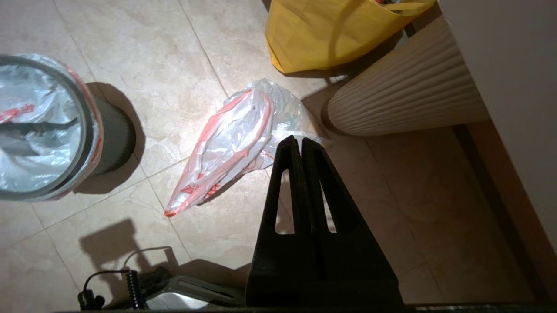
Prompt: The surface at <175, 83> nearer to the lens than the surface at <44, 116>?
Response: No

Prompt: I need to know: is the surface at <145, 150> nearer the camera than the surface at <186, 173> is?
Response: No

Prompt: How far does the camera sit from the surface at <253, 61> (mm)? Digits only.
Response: 804

